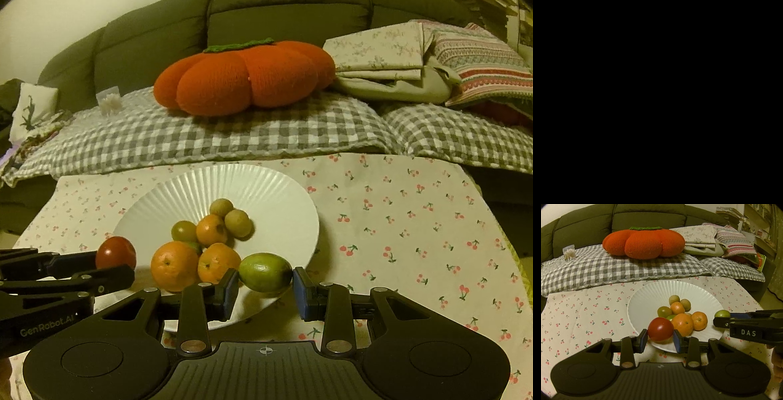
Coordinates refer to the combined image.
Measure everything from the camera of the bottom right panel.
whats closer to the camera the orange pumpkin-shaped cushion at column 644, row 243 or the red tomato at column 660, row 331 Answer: The red tomato.
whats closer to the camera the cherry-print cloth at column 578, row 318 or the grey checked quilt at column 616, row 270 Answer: The cherry-print cloth.
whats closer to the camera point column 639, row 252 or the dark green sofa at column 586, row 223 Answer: Point column 639, row 252.
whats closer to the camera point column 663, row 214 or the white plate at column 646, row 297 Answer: The white plate at column 646, row 297.
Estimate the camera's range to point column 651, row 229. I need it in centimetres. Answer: 38.1 centimetres.
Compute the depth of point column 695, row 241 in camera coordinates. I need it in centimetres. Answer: 52.4 centimetres.
